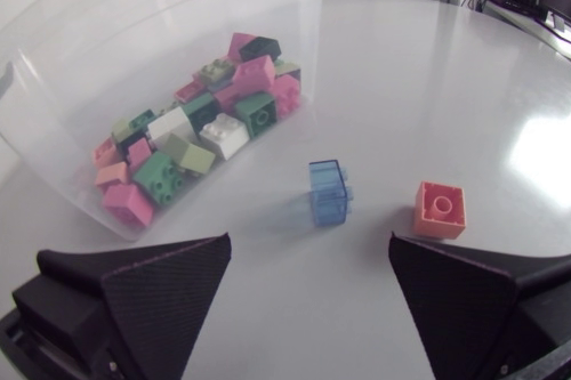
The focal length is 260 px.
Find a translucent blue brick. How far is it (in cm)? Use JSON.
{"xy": [331, 194], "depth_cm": 15.4}
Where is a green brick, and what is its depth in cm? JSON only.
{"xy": [255, 107], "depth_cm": 20.7}
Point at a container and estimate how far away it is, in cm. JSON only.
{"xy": [105, 63], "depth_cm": 9.0}
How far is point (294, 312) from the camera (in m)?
0.137
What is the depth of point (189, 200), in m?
0.194
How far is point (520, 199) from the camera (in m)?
0.169
